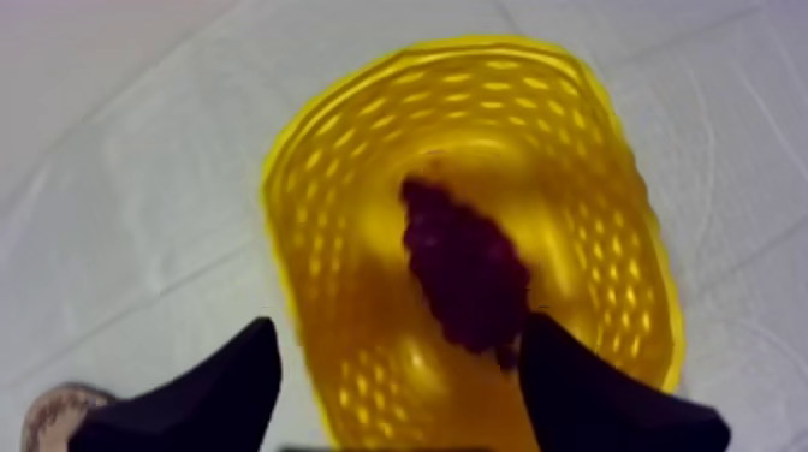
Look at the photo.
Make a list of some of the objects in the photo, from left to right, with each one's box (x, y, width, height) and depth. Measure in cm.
yellow plastic basket: [262, 36, 422, 415]; 28.5 cm
purple grape bunch: [400, 177, 130, 193]; 29.1 cm

